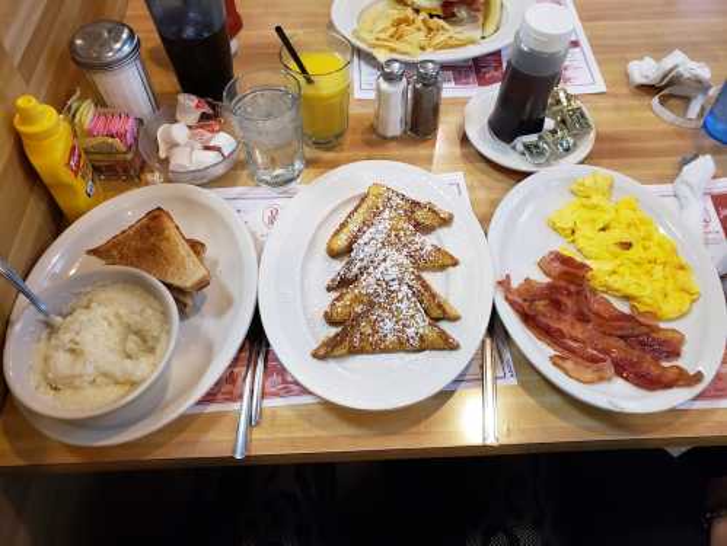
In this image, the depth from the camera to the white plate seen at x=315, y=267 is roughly 890mm.
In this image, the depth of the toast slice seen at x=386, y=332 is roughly 820mm.
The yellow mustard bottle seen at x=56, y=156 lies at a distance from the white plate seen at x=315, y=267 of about 302mm.
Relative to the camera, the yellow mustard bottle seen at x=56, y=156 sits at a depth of 843mm.
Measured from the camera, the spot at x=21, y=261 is 852mm away.
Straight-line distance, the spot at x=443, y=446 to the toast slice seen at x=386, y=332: 129mm.
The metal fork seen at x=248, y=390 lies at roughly 805mm from the camera.
